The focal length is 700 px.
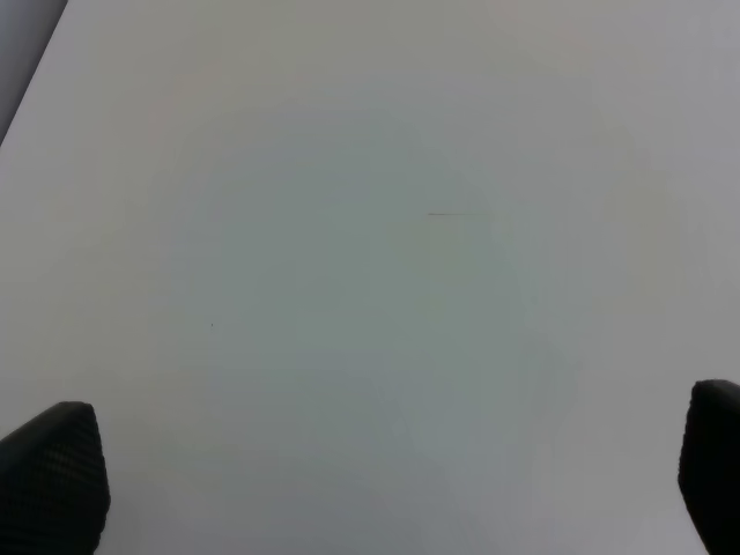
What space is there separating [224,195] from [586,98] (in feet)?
0.90

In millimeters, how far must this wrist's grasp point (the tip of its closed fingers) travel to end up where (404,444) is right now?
260

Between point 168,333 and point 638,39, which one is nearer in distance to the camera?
point 168,333

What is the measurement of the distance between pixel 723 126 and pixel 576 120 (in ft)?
0.35

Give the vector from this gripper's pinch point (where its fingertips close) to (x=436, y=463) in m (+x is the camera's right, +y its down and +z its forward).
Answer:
(0.029, 0.068, 0.248)

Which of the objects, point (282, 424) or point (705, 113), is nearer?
point (282, 424)

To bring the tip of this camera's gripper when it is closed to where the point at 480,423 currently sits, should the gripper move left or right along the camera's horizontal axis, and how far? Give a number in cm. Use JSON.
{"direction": "right", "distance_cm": 5.4}

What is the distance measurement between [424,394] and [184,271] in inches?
6.40

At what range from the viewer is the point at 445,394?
39.0 centimetres

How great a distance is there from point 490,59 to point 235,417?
1.105 feet

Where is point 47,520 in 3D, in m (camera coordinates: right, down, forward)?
(-0.046, 0.034, 0.101)

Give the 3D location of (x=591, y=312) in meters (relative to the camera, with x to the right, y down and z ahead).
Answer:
(0.130, 0.020, 0.423)

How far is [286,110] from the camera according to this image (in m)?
0.51

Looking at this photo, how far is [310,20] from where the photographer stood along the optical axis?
0.56 meters

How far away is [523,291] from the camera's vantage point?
42.9 centimetres

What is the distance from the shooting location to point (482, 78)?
532mm

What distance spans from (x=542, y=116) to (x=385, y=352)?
0.23 m

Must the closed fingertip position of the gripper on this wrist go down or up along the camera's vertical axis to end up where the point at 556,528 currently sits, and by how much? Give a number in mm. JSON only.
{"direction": "down", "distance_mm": 96}

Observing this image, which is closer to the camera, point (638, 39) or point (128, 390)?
point (128, 390)

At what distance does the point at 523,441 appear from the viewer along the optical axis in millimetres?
377

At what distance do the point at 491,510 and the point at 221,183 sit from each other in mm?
264

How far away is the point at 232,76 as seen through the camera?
0.52m

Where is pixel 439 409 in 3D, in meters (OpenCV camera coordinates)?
(0.036, 0.071, 0.385)

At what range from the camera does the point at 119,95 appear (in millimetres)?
506

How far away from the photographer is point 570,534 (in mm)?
352
